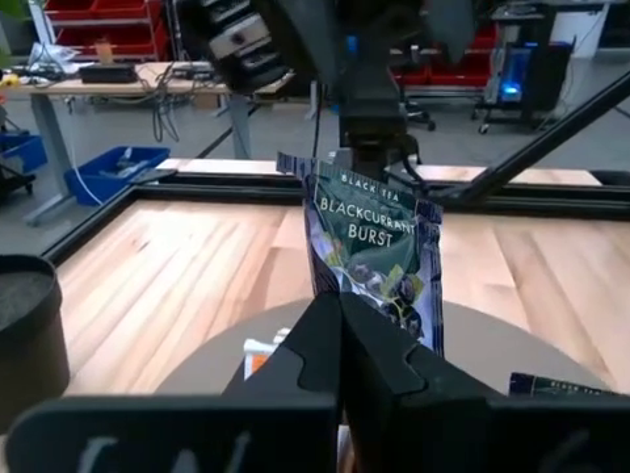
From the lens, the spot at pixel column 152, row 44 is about three hundred ninety-eight centimetres away.
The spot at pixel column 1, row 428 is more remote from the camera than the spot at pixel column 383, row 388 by twenty-four centimetres.
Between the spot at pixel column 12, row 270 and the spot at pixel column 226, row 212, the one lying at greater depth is the spot at pixel column 226, row 212.
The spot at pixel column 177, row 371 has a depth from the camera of thirty-five centimetres.
